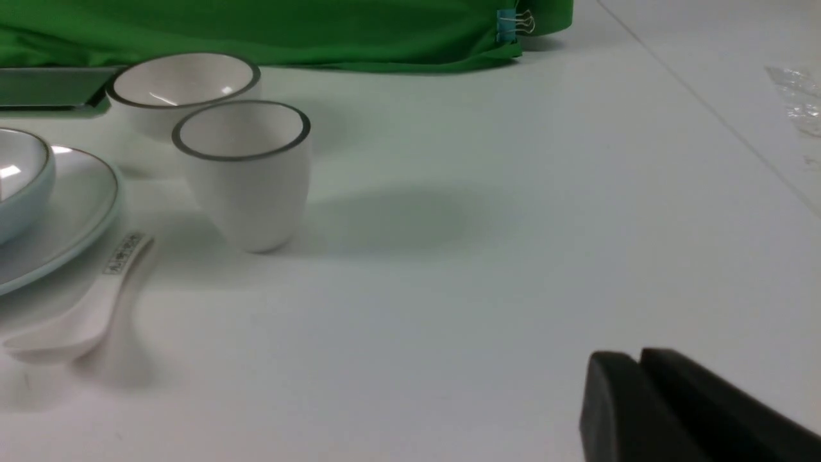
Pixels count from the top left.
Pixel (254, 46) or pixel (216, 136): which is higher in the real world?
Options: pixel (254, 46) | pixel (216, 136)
pixel (216, 136)
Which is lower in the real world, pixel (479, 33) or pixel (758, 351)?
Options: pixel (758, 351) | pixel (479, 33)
pixel (758, 351)
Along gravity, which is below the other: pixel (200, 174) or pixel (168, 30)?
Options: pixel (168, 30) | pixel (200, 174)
pixel (168, 30)
